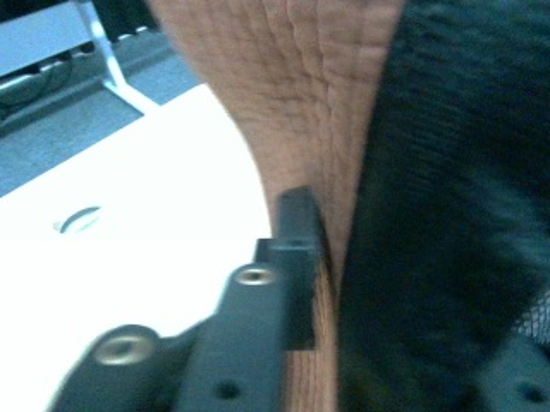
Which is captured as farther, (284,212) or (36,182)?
(36,182)

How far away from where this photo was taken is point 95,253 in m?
0.333

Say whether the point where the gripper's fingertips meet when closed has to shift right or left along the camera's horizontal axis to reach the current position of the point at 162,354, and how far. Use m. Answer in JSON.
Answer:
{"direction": "left", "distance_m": 0.033}

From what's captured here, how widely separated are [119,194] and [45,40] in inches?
54.78

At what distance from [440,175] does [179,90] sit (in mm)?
1748

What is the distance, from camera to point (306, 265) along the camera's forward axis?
82 millimetres

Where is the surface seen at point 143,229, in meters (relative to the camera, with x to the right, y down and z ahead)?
(-0.120, 0.021, 0.346)

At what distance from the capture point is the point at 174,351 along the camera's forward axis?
0.063 metres

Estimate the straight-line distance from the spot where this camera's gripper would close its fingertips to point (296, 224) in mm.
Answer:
26

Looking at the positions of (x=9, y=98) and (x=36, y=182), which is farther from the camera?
(x=9, y=98)

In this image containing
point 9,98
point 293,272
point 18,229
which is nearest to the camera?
point 293,272

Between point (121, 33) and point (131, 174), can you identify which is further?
point (121, 33)

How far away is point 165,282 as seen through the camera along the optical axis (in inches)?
12.02

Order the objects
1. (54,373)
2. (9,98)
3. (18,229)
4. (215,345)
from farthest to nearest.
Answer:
(9,98) > (18,229) > (54,373) > (215,345)

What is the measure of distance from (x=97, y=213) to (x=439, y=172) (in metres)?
0.364

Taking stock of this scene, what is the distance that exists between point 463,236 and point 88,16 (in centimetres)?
172.9

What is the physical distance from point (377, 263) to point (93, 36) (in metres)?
1.748

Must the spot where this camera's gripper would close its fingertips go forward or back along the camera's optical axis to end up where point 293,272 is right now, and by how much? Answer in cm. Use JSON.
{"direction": "back", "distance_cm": 3.1}

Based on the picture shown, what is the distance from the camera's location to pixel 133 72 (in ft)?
5.942

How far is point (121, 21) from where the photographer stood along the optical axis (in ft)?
6.590

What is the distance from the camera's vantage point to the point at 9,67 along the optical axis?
54.72 inches

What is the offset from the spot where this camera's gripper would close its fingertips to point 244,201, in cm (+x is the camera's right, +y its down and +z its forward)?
(-4.3, -1.2, 24.5)

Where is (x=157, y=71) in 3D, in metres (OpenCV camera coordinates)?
(-0.561, -0.645, 1.808)

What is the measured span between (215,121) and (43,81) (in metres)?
1.751

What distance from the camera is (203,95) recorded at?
1.617 feet

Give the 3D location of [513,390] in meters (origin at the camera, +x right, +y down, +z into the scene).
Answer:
(0.034, 0.026, 0.051)

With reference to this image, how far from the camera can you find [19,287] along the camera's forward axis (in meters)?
0.316
